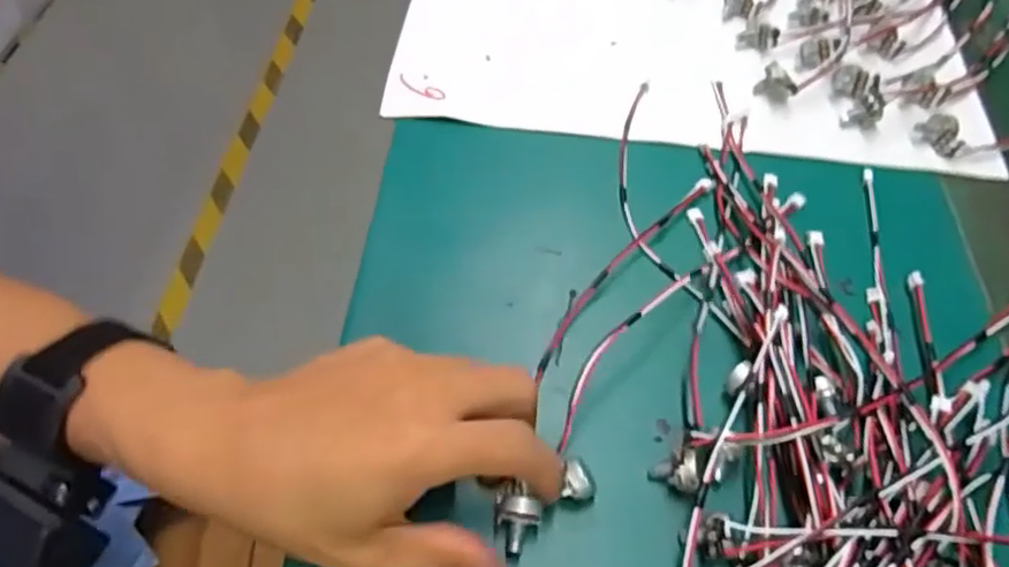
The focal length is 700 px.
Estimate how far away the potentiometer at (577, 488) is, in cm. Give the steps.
Opposite edges: (703, 180), (508, 562)
Real span ≈ 20.0 cm
Span in the image = √((703 - 508)² + (562 - 180)²) = 429 px
Distance = focal length · real span / span in the image = 700 · 20.0 / 429 = 32.6 cm
